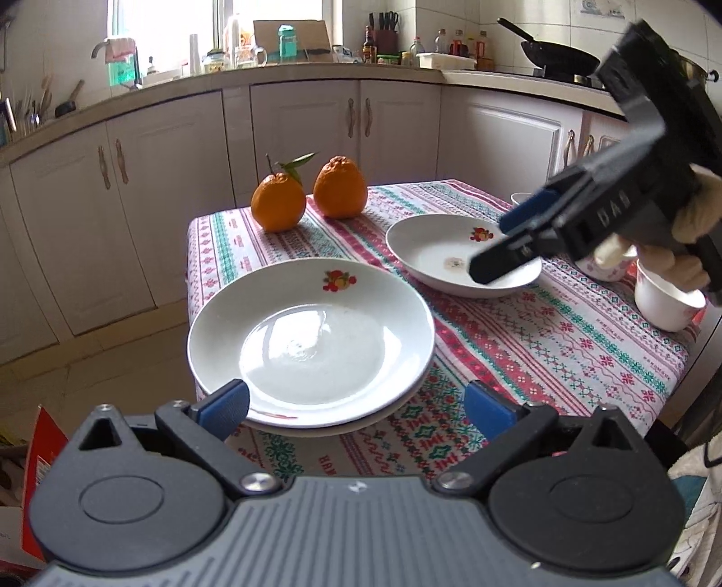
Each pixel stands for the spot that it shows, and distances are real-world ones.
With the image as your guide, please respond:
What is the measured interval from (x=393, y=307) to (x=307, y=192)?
963 mm

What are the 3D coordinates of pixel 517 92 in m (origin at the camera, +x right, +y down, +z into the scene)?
(0.521, -0.688, 0.849)

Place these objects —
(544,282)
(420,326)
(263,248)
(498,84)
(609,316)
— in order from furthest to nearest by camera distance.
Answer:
(498,84) > (263,248) > (544,282) > (609,316) > (420,326)

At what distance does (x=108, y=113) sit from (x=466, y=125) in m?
1.235

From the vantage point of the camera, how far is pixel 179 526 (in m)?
0.043

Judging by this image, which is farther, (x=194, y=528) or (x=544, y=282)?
(x=544, y=282)

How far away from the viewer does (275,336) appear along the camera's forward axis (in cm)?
27.5

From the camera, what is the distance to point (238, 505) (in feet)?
0.172

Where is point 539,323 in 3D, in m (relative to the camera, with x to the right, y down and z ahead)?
(0.182, 0.019, 0.304)

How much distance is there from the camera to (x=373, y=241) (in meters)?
0.441

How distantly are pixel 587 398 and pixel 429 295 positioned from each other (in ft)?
0.613

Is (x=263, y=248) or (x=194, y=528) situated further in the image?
(x=263, y=248)

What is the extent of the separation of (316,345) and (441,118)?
1299 mm

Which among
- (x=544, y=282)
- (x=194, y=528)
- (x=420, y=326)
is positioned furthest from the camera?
(x=544, y=282)

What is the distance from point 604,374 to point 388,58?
158.6 centimetres

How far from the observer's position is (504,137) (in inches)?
38.62

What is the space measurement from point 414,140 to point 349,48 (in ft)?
2.163

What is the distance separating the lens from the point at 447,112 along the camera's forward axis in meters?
1.167

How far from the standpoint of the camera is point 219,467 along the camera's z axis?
2.49 inches

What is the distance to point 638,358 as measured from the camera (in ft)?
0.822

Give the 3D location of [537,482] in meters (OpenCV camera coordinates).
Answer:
(0.037, 0.037, 0.055)

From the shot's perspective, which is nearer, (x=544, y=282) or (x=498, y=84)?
(x=544, y=282)

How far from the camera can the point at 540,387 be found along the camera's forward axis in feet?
0.779
